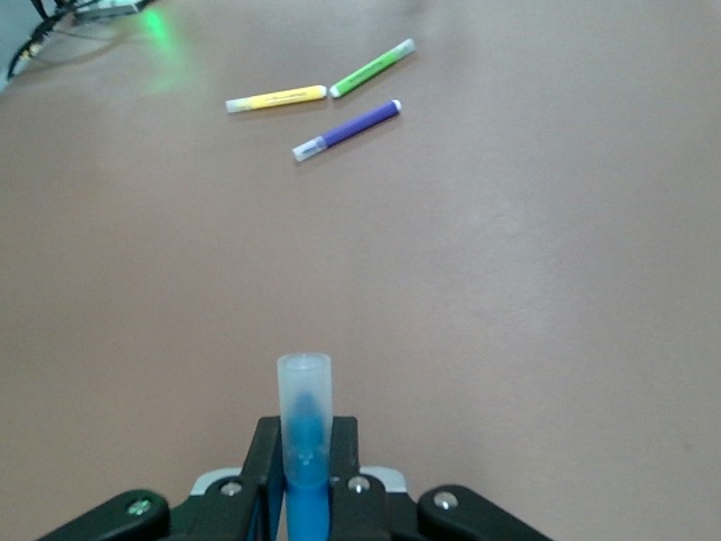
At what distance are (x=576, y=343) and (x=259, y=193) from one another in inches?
13.28

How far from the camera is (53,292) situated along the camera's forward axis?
50.7cm

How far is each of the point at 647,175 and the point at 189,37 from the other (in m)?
0.726

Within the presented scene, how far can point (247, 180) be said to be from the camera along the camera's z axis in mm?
556

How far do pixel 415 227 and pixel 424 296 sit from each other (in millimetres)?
77

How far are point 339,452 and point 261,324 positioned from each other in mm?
302

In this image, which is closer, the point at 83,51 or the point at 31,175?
the point at 31,175

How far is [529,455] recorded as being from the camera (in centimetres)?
32.5

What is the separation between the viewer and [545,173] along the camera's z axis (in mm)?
474

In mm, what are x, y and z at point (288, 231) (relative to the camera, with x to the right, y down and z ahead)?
(-70, -38, 494)

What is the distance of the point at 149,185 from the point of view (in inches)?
23.21

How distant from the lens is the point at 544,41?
613 millimetres

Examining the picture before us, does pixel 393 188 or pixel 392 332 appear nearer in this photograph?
pixel 392 332

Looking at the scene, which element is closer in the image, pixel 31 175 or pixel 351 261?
pixel 351 261

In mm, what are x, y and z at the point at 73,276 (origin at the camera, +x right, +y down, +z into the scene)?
(-293, 6, 515)

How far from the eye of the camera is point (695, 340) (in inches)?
13.79

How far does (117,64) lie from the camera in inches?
32.74
